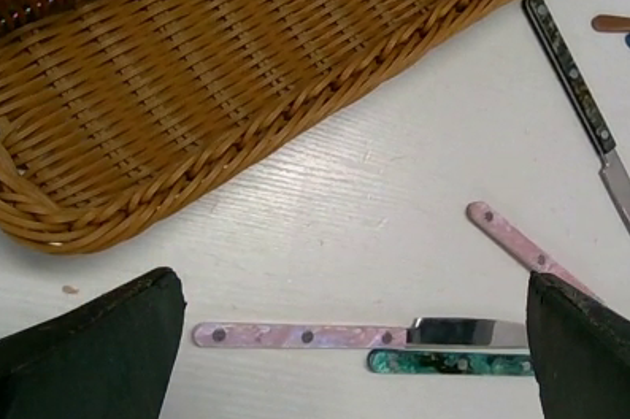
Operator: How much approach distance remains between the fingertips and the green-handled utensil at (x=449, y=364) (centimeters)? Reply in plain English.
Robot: The gripper's remaining advance to be level with the green-handled utensil at (x=449, y=364) is 8.0 cm.
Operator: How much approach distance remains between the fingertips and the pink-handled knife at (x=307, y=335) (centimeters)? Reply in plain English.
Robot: The gripper's remaining advance to be level with the pink-handled knife at (x=307, y=335) is 7.7 cm.
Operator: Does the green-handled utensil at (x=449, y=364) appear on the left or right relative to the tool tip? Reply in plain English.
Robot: Horizontally, the green-handled utensil at (x=449, y=364) is offset from the gripper to the right.
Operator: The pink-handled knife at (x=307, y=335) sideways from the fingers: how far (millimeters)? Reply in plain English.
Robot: The side-to-side move that centers the gripper on the pink-handled knife at (x=307, y=335) is 30 mm to the left.
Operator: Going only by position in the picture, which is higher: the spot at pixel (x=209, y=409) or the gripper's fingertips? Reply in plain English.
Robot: The gripper's fingertips are higher in the picture.
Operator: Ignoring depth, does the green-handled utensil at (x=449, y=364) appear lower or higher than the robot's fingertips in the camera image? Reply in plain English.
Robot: In the camera image, the green-handled utensil at (x=449, y=364) appears lower than the robot's fingertips.
